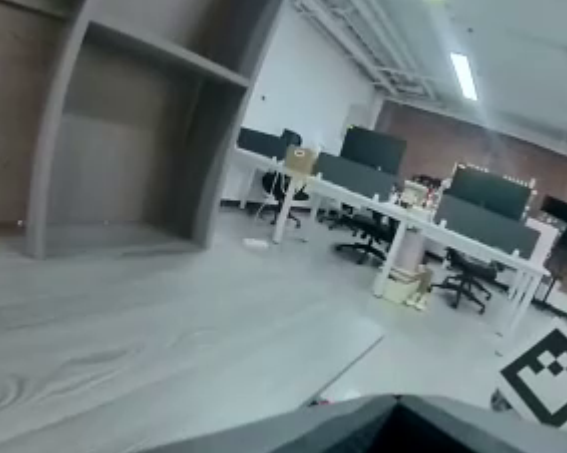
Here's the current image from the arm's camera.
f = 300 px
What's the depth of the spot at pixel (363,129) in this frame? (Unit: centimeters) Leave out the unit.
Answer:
244.1
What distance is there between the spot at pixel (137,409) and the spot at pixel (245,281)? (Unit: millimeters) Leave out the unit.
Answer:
254
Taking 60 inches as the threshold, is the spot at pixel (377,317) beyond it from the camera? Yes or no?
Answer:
Yes.
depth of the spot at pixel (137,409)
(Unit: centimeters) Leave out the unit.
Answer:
19.7
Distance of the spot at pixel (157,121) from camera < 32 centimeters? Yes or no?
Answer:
No.
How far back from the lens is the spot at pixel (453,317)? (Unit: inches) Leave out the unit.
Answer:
85.8
